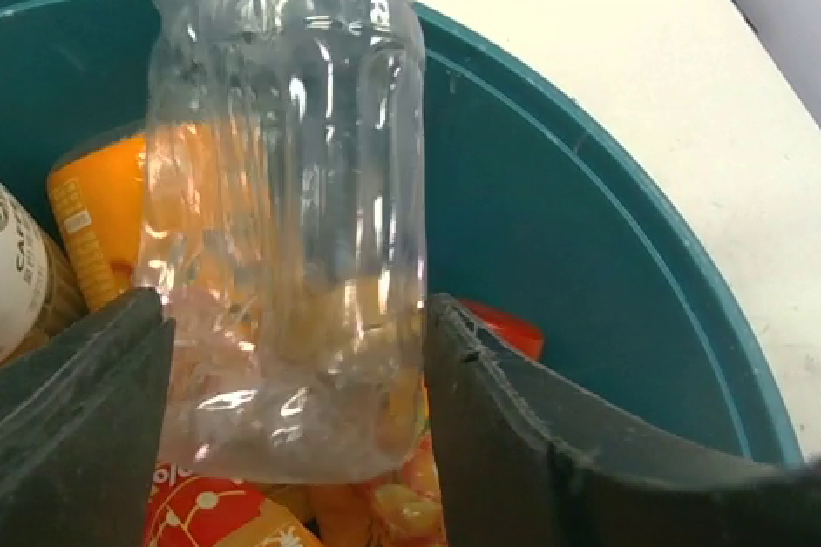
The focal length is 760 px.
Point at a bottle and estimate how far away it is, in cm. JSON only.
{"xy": [281, 229], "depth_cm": 14.8}
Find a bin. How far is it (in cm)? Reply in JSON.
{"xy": [9, 44], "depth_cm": 18.8}
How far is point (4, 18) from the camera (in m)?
0.18
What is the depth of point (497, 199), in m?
0.23
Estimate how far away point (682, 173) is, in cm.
62.0
